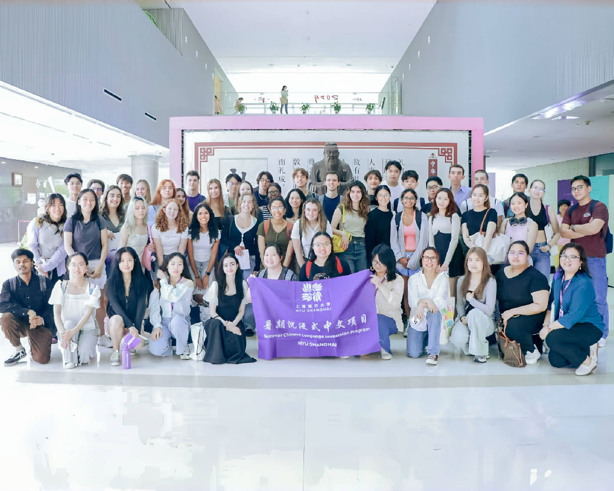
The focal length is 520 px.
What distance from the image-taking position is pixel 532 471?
2.56 metres

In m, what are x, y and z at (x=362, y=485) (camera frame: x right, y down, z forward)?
(0.26, 1.13, 2.44)

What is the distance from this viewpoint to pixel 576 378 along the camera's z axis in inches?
158

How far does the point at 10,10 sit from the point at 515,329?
7.15 m

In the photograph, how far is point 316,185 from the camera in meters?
6.76

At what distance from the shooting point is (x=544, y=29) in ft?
27.3

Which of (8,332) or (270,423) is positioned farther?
(8,332)

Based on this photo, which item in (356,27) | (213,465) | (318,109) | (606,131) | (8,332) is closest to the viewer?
(213,465)

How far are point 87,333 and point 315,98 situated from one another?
9.32 meters

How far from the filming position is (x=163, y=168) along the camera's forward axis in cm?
1909

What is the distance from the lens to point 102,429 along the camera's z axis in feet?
9.89

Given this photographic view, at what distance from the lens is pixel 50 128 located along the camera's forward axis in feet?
34.6

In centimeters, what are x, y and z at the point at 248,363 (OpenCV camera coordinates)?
(-50, 100, 438)

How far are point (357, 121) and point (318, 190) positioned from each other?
1230mm

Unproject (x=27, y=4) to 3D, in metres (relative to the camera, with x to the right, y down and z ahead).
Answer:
(-3.84, -3.31, 7.12)

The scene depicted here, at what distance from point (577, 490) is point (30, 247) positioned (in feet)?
15.2

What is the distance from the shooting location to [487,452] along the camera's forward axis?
2.73m

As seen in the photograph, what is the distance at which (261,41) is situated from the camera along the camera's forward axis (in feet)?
53.3

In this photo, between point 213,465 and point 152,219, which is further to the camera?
point 152,219

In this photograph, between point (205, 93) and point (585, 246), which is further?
point (205, 93)

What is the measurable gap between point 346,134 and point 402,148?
80 centimetres

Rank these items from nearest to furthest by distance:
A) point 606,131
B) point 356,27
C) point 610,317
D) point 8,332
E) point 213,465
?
point 213,465 → point 8,332 → point 610,317 → point 606,131 → point 356,27

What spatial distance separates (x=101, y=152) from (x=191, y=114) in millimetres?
3043
